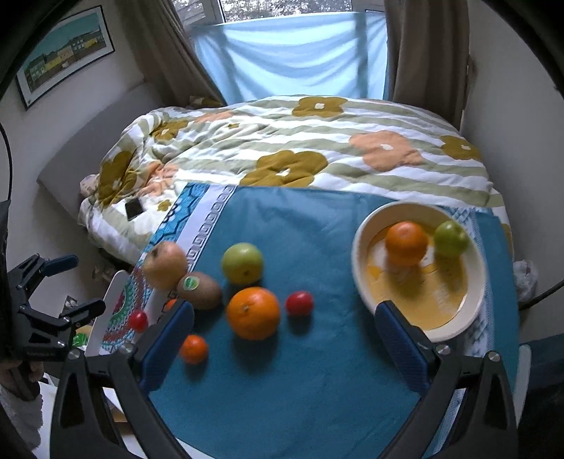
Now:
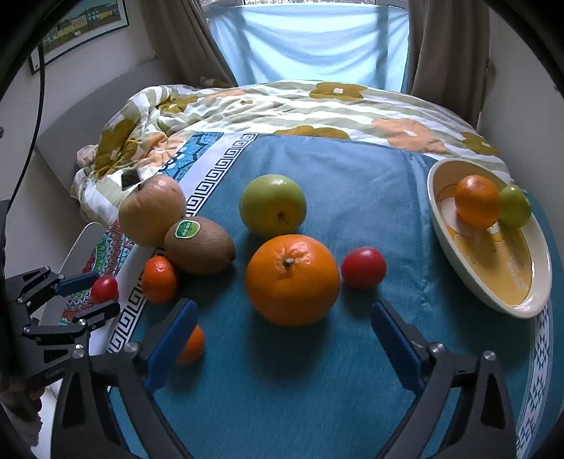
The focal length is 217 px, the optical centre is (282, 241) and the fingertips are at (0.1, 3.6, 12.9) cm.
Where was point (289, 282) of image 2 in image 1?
[247, 318]
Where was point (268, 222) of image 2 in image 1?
[239, 277]
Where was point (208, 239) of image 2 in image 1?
[205, 289]
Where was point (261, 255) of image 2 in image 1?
[233, 302]
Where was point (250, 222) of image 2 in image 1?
[228, 276]
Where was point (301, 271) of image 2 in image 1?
[253, 313]
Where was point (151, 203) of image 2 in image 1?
[164, 266]
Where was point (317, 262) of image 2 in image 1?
[263, 307]
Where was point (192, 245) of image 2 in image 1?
[195, 294]
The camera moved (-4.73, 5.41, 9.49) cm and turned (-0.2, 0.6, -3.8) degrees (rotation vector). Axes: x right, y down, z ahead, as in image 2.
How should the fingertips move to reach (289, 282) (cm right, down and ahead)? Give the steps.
In image 1: (247, 318)
Lens distortion: too large to triangulate
Estimated depth ≈ 11.6 cm
Right of the camera = (x − centre x) × depth / focal length = (289 − 282) × 11.6 / 217 = 0.4 cm
Down from the camera = (y − centre y) × depth / focal length = (282 − 241) × 11.6 / 217 = 2.2 cm
From the fingertips = (right, down, depth) − fingertips = (0.4, 2.2, 11.6) − (0.1, 3.6, 12.9) = (0.3, -1.4, -1.3) cm
Would the fingertips close on that exact spot? maybe
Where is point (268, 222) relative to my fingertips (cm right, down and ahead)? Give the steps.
In image 1: (239, 277)
Lens distortion: small
Corrected for the turn = (239, 277) rotated by (0.2, -0.6, 3.8) degrees = (234, 273)
Parallax in y = 273 − 222 = 51 px
Pixels from centre = 273 − 241 = 32 px
Depth = (focal length × move down − pixels from centre × move ahead) / parallax = (217 × 5.41 − 32 × 9.49) / 51 = (1173.97 − 303.68) / 51 = 870.29 / 51 = 17.1 cm
Right of the camera = (x − centre x) × depth / focal length = (268 − 282) × 17.1 / 217 = -1.1 cm
Down from the camera = (y − centre y) × depth / focal length = (222 − 241) × 17.1 / 217 = -1.5 cm
From the fingertips = (right, down, depth) − fingertips = (-1.1, -1.5, 17.1) − (0.1, 3.6, 12.9) = (-1.2, -5.1, 4.2) cm
Would the fingertips close on that exact spot? no
